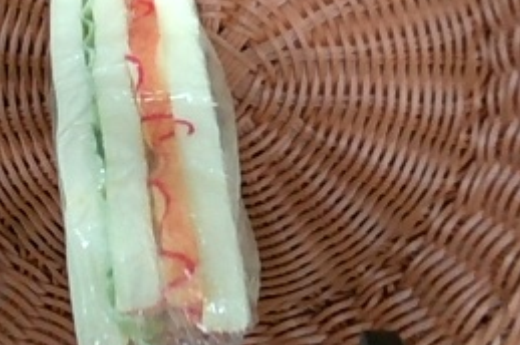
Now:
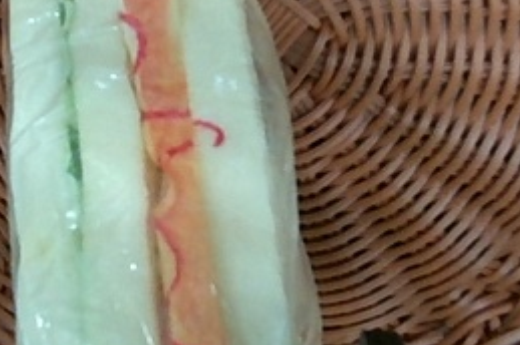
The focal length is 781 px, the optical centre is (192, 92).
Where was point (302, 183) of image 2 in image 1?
[247, 182]
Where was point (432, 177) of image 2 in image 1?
[340, 178]
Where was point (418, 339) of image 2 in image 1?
[337, 304]
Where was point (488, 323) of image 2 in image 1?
[386, 288]
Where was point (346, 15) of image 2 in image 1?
[274, 62]
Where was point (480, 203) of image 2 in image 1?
[375, 197]
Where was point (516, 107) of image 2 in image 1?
[395, 126]
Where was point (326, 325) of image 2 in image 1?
[268, 294]
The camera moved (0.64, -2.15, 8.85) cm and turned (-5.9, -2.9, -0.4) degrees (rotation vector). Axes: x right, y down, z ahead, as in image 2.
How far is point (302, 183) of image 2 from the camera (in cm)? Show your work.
Same point in image 1: (247, 182)
Lens distortion: small
With the camera's turn undone = (247, 182) rotated by (5.9, 2.9, 0.4) degrees = (286, 102)
Shift in y = 102 - 183 = -81 px
Pixels from centre = 102 - 92 = 10 px
Depth = (focal length * move down - pixels from centre * move ahead) / shift = (781 * (-2.15) - 10 * 8.85) / (-81) = (-1679.15 - 88.5) / (-81) = -1767.65 / (-81) = 21.8 cm
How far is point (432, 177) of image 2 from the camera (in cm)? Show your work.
Same point in image 1: (340, 178)
Lens distortion: small
With the camera's turn undone = (340, 178) rotated by (5.9, 2.9, 0.4) degrees = (380, 99)
Shift in y = 99 - 177 = -78 px
Pixels from centre = 99 - 92 = 7 px
Depth = (focal length * move down - pixels from centre * move ahead) / shift = (781 * (-2.15) - 7 * 8.85) / (-78) = (-1679.15 - 61.95) / (-78) = -1741.1 / (-78) = 22.3 cm
